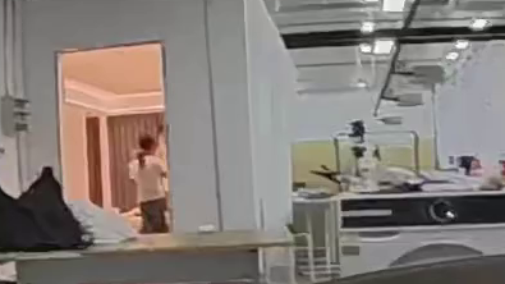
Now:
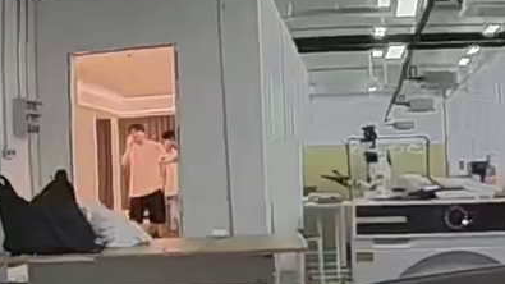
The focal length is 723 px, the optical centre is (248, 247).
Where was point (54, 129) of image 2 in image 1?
[42, 127]
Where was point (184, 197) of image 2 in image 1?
[173, 194]
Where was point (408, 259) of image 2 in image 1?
[394, 251]
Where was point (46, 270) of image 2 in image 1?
[34, 268]
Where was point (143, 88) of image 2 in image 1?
[131, 86]
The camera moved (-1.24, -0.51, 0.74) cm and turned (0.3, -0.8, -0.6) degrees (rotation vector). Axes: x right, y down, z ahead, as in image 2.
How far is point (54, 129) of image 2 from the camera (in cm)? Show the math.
Same point in image 1: (42, 127)
Lens distortion: too large to triangulate
Estimated depth ≈ 731.3 cm
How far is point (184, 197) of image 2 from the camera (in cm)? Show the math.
Same point in image 1: (173, 194)
Lens distortion: small
With the camera's turn undone = (173, 194) rotated by (-0.3, 0.8, 0.6) degrees = (184, 197)
Parallax in x = 184 - 184 = 0 px, too small to triangulate
Estimated depth ≈ 718.1 cm
